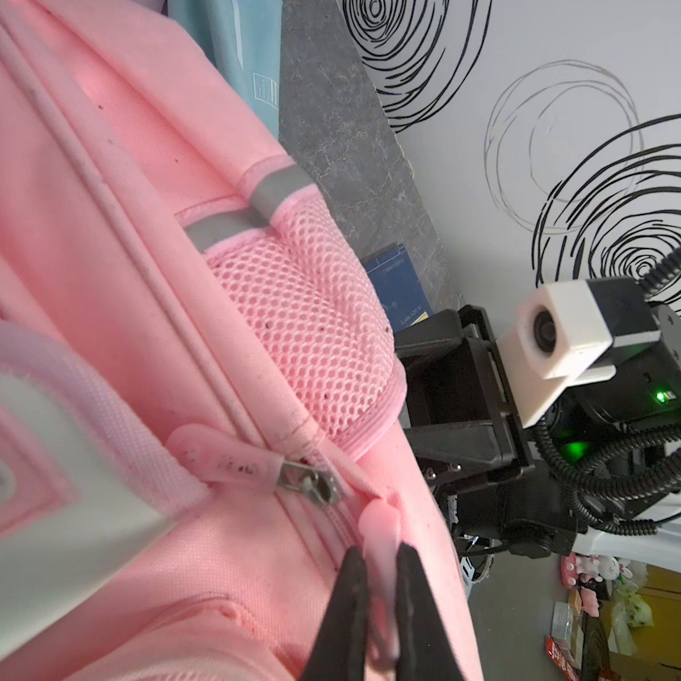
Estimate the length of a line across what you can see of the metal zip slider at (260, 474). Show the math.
True size ~ 4.9 cm
Edge pixels: (168, 440), (336, 502)
Size in the image = sqrt((336 - 168)**2 + (502 - 440)**2) = 179 px
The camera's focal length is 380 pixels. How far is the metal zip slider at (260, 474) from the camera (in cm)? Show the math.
Depth = focal length * true size / size in the image = 380 * 4.9 / 179 = 10.4 cm
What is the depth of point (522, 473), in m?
0.202
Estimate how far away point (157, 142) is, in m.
0.126
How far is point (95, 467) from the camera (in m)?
0.093
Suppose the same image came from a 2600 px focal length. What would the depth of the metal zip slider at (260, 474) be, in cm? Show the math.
Depth = focal length * true size / size in the image = 2600 * 4.9 / 179 = 71.2 cm
